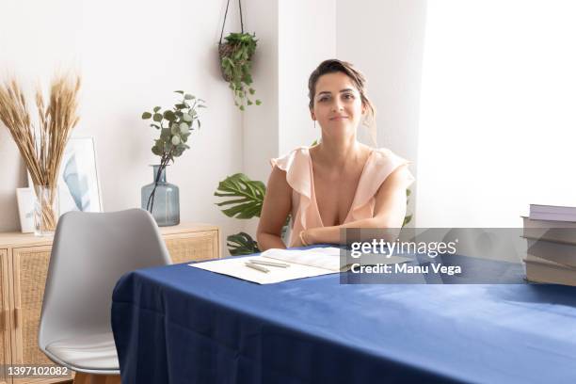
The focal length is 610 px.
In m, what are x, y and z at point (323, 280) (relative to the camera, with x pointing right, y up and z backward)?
(0.07, -0.18, -1.22)

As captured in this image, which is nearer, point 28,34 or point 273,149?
point 28,34

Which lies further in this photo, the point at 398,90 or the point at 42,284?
the point at 398,90

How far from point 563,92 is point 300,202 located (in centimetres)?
119

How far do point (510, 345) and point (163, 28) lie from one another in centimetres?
309

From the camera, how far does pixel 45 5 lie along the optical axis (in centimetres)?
307

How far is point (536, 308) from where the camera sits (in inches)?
39.0

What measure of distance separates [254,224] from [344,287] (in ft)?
9.03

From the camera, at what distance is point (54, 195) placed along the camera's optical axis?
111 inches

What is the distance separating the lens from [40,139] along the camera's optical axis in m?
2.98

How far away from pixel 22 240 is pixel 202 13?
5.73ft

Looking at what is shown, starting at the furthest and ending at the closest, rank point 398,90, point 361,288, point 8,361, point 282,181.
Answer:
point 398,90, point 8,361, point 282,181, point 361,288

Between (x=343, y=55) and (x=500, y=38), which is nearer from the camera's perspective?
(x=500, y=38)

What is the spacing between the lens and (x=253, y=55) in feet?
12.4

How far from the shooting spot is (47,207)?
2.78 meters

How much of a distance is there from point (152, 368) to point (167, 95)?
244 centimetres

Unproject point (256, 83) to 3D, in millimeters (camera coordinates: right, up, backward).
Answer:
(-196, 674, -3789)

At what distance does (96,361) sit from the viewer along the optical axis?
5.66 feet

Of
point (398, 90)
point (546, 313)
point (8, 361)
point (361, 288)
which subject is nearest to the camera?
point (546, 313)

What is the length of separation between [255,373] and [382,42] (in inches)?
106

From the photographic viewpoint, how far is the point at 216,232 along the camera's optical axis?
129 inches

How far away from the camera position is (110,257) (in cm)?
211

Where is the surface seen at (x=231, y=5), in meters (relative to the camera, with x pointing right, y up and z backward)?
(-0.35, 1.16, -3.79)
